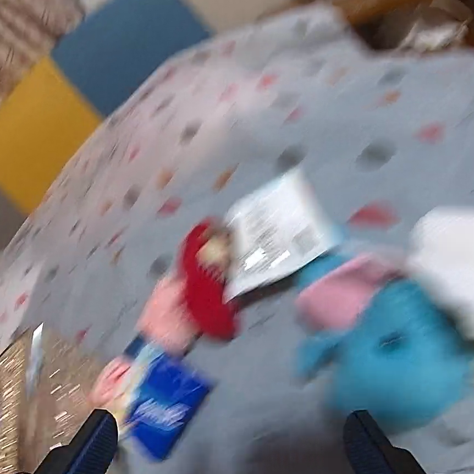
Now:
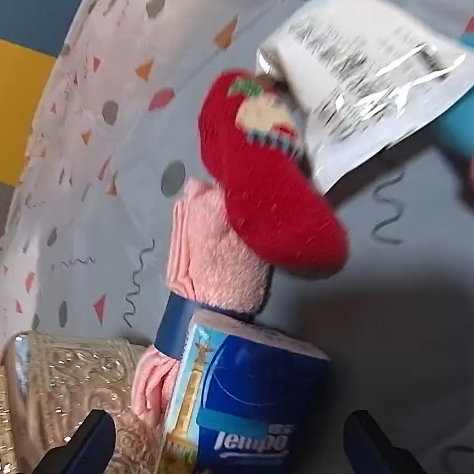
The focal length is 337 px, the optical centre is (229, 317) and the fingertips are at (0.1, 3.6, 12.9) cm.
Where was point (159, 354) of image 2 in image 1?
[123, 360]
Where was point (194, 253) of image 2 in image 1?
[159, 313]
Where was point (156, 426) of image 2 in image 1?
[108, 401]
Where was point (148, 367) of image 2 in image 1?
[112, 368]
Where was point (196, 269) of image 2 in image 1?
[157, 321]
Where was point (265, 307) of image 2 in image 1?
[188, 353]
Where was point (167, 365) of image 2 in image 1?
[124, 368]
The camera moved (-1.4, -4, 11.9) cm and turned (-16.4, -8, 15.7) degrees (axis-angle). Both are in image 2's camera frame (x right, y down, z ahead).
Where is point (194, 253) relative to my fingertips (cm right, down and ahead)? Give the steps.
In image 1: (159, 313)
Lens distortion: too large to triangulate
Depth by eye ≈ 14.1 cm
Right of the camera = (x − centre x) × depth ÷ focal length = (194 − 229) × 14.1 ÷ 337 = -1.5 cm
Down from the camera = (y − centre y) × depth ÷ focal length = (253 − 317) × 14.1 ÷ 337 = -2.7 cm
Offset = (right, down, depth) − fingertips = (-1.5, -2.7, 14.1) − (0.1, 3.6, 12.9) = (-1.6, -6.3, 1.2) cm
Between the fingers? no
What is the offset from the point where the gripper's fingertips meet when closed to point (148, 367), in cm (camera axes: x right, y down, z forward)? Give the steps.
In image 1: (112, 368)
Lens distortion: small
With the camera's turn undone = (112, 368) rotated by (16.4, 8, -15.7) degrees = (168, 294)
Shift in y = 294 − 367 = -73 px
Pixels from centre = 294 − 317 = -23 px
Depth = (focal length × move down − pixels from centre × move ahead) ÷ shift = (337 × (-4) − (-23) × 11.9) ÷ (-73) = (-1348 − (-273.7)) ÷ (-73) = -1074.3 ÷ (-73) = 14.7 cm
Right of the camera ≈ -3.7 cm
Down from the camera ≈ 2.3 cm
Offset = (right, down, depth) − fingertips = (-3.7, 2.3, 14.7) − (0.1, 3.6, 12.9) = (-3.8, -1.3, 1.8) cm
Between the fingers? no
